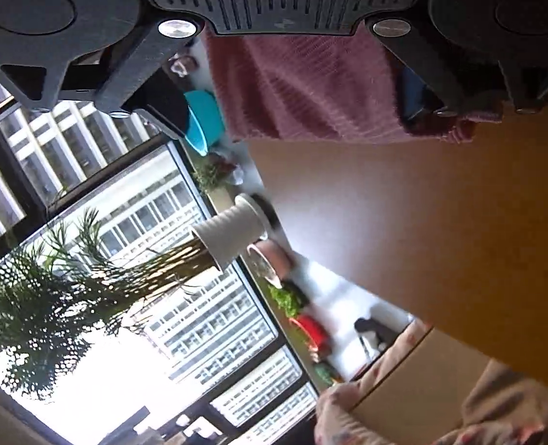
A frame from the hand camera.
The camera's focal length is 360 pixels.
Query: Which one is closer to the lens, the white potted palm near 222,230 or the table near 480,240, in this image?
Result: The table.
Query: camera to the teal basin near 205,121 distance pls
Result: About 174 cm.
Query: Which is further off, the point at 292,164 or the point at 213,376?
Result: The point at 213,376.
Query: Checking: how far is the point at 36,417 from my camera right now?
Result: About 181 cm.
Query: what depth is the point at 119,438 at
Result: About 186 cm.
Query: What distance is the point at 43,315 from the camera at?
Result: About 168 cm.
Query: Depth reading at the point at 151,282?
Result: About 193 cm.
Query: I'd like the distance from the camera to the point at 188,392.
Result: About 264 cm.
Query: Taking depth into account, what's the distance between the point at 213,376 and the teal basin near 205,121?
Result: About 202 cm.
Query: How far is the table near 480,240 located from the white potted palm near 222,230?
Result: About 183 cm.
